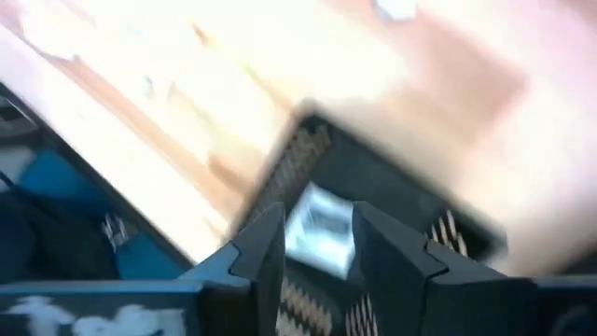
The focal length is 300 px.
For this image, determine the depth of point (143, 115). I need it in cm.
26.0 cm, roughly.
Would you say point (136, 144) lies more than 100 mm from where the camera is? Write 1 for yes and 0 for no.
1
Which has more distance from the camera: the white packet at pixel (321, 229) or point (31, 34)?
My answer is point (31, 34).
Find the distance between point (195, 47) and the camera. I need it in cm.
22.3 cm from the camera.
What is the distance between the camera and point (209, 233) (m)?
Maybe 0.271 m.
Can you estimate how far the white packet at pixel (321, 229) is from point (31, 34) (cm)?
Roughly 32.3 cm.
